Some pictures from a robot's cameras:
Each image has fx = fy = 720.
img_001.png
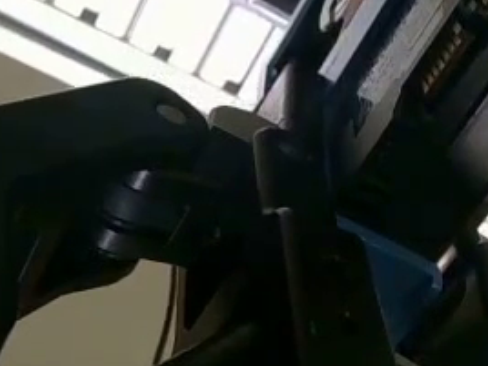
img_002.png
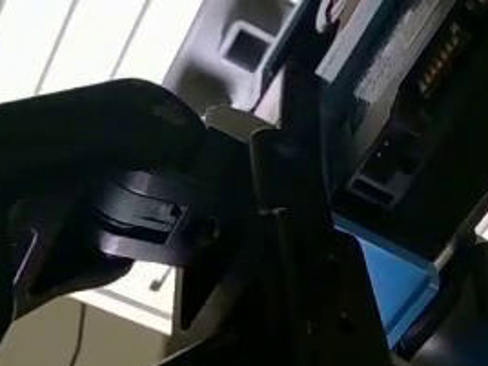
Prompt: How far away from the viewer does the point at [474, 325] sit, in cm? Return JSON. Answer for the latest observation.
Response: {"result_cm": 10.9}

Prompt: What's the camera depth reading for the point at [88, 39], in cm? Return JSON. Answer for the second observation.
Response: {"result_cm": 48.4}

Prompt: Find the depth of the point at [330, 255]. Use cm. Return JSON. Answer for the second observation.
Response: {"result_cm": 9.4}

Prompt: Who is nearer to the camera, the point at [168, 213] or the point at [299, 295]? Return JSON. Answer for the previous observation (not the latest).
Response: {"result": "point at [299, 295]"}

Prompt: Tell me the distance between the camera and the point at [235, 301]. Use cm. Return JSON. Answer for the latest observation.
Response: {"result_cm": 9.7}

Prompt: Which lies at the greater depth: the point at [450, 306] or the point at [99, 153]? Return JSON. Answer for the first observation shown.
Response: {"result": "point at [450, 306]"}

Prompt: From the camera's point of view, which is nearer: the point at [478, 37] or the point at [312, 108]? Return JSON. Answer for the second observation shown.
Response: {"result": "point at [478, 37]"}

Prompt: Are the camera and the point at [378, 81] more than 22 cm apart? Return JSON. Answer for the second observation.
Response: {"result": false}

